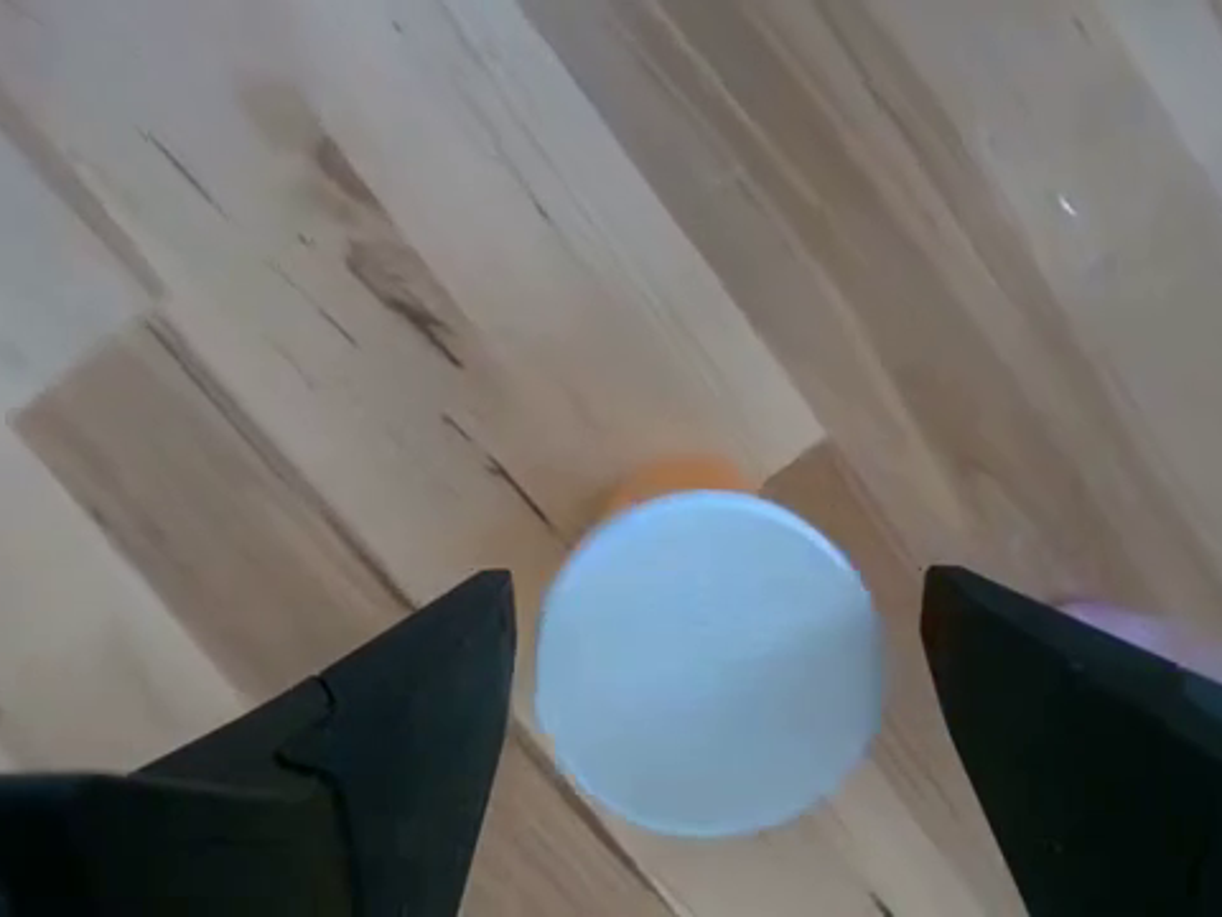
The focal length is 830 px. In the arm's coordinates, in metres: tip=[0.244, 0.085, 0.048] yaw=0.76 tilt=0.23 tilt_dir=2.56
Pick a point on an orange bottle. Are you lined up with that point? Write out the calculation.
Orange bottle: pixel (706, 661)
Where the gripper would land: (733, 603)
Error right in the picture ≈ -0.004 m
Error up in the picture ≈ -0.002 m
Picture right, in the arm's axes = (cos(yaw), sin(yaw)) = (cos(0.76), sin(0.76)) = (0.725, 0.689)
Picture up, in the arm's axes = (-sin(yaw), cos(yaw)) = (-0.689, 0.725)
Move = error right × picture right + error up × picture up = -0.004 × (0.725, 0.689) + (-0.002) × (-0.689, 0.725) = (-0.002, -0.004) m
Target = tip + move = (0.244, 0.085) + (-0.002, -0.004) = (0.242, 0.081) m
Length of the move = √((-0.002)² + (-0.004)²) = 0.004 m
Lined up (within 0.02 m)? 0.004 < 0.02, so yes
